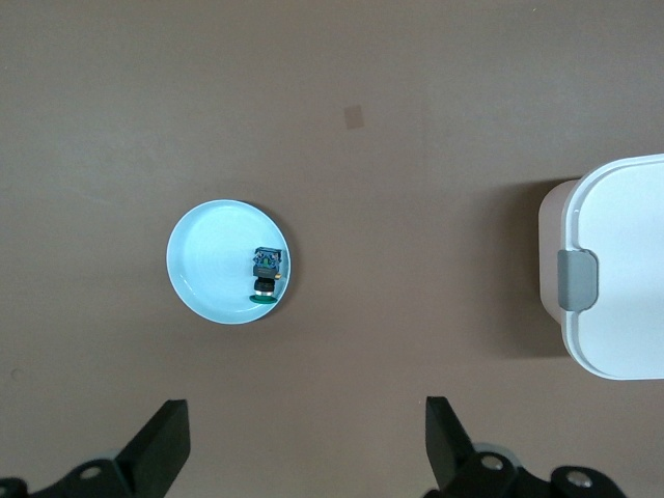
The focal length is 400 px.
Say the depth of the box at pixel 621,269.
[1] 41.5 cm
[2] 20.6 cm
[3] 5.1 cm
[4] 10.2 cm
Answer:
1
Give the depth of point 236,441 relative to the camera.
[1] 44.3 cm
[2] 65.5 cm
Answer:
2
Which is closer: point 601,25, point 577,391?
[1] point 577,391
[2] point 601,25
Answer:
2
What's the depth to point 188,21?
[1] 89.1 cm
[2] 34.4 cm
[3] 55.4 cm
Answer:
3
